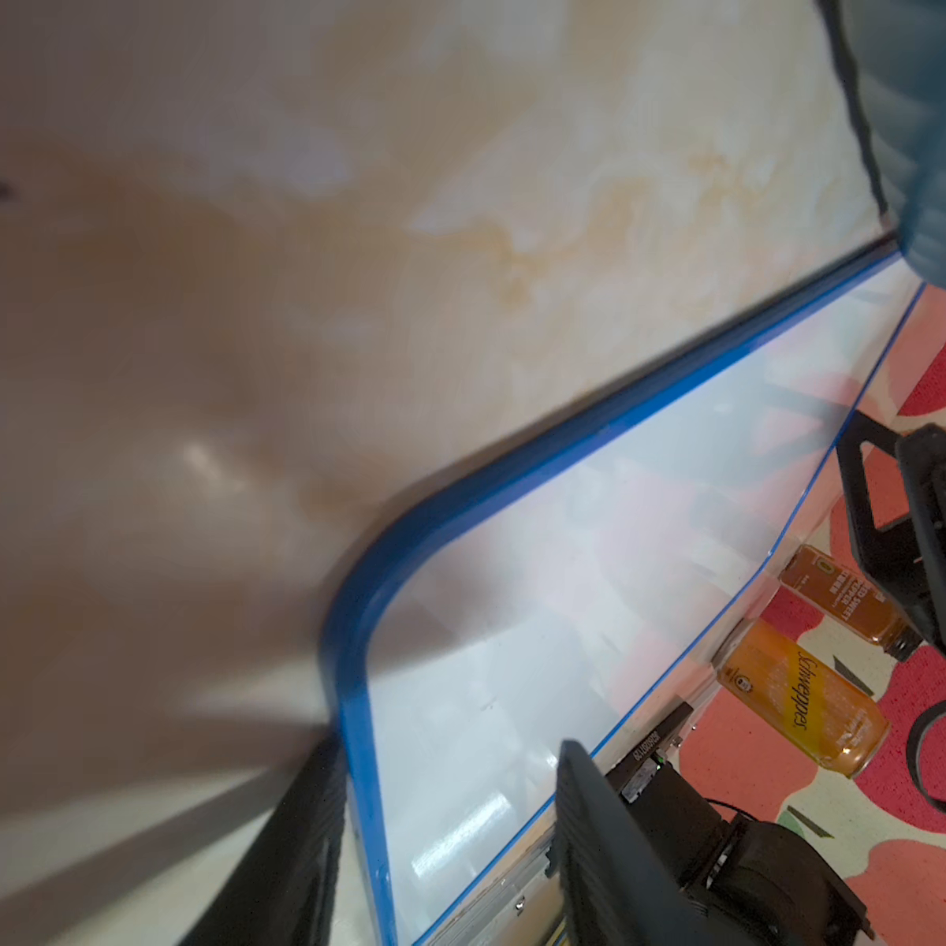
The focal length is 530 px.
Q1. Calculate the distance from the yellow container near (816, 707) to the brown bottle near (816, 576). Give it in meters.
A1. 0.118

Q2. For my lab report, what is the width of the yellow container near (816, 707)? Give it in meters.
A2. 0.062

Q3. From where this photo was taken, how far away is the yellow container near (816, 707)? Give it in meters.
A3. 0.410

